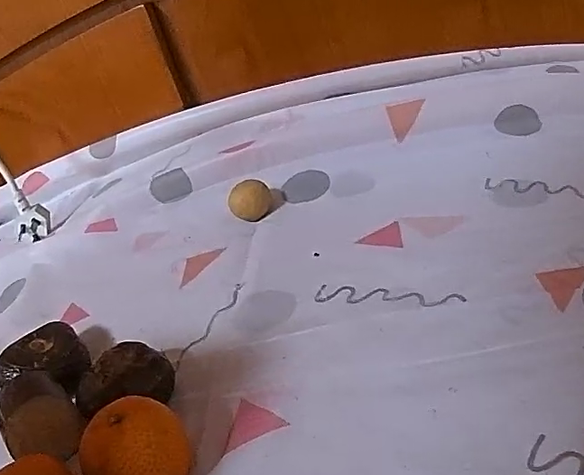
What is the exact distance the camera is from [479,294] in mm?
219

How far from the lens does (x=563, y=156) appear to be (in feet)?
0.99

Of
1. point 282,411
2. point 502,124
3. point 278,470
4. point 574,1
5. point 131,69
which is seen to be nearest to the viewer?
point 278,470

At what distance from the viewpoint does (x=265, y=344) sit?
231mm

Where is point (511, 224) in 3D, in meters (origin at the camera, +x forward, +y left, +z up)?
(0.258, -0.105, 0.010)

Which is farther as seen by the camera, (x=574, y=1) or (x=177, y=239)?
(x=574, y=1)

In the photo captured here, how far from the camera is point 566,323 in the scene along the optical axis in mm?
189

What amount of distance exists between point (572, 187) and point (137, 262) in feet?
0.84

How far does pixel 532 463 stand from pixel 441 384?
0.05m

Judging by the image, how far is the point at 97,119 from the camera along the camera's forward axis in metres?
0.53

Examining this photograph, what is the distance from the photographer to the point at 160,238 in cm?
35.6

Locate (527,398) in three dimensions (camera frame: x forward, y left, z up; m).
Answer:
(0.165, -0.077, -0.051)

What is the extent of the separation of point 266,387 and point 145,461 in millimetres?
61

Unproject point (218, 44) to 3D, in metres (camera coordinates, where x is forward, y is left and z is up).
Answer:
(0.485, 0.070, 0.179)

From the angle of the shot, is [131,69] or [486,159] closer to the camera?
[486,159]

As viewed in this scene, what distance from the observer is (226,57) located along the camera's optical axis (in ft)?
1.61

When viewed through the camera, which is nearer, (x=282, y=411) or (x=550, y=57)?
(x=282, y=411)

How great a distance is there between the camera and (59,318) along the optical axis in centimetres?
31.7

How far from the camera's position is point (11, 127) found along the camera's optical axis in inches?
21.09

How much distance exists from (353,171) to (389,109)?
4.7cm

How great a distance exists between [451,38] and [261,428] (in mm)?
386

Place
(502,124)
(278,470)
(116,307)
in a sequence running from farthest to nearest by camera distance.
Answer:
(502,124), (116,307), (278,470)

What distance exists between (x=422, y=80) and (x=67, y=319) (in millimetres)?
333
